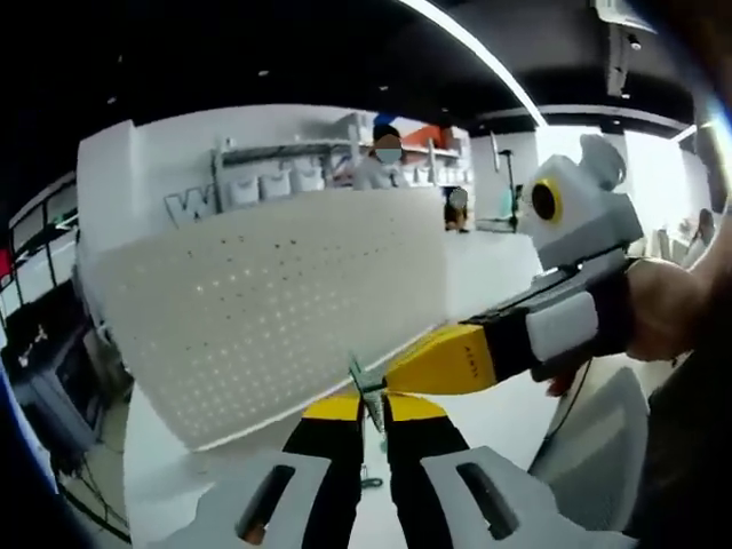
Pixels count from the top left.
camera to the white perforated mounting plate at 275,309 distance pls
Roughly 353 millimeters.

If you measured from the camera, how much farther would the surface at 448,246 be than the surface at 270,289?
Roughly 1181 millimeters.

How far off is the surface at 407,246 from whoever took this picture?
Roughly 519 millimeters.

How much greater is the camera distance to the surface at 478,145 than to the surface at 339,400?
Roughly 4319 millimeters.

